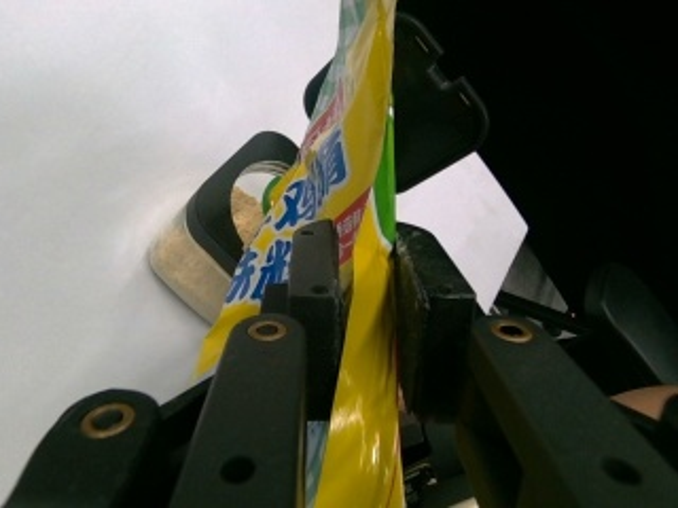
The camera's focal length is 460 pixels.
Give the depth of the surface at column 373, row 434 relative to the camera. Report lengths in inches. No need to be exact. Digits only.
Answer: 3
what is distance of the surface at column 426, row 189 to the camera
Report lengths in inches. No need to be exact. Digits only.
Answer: 17
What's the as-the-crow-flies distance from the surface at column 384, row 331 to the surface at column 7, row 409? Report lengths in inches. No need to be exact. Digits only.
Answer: 8
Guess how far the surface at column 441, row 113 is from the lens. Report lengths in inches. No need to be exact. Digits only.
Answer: 8
